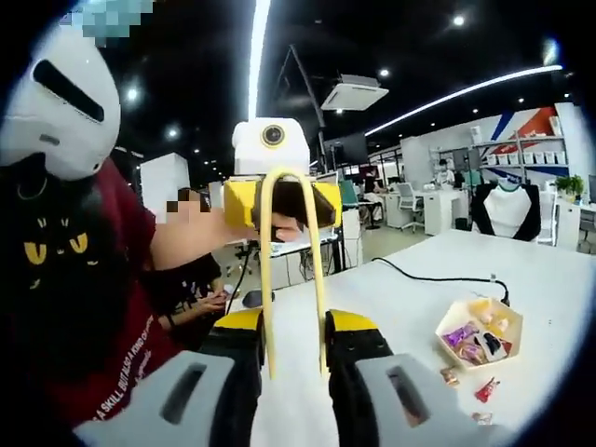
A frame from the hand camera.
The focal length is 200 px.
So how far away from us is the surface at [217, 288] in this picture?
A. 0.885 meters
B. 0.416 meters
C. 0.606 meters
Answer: A
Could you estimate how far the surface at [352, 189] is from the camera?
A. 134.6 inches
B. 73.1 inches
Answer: B
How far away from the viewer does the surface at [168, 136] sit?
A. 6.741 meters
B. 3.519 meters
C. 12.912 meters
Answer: B
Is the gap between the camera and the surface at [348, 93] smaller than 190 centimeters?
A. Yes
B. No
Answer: B
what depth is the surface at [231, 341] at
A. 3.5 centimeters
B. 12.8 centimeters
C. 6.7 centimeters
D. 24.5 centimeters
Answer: C
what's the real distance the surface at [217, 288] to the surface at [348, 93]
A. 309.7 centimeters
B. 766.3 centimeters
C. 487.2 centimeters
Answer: A
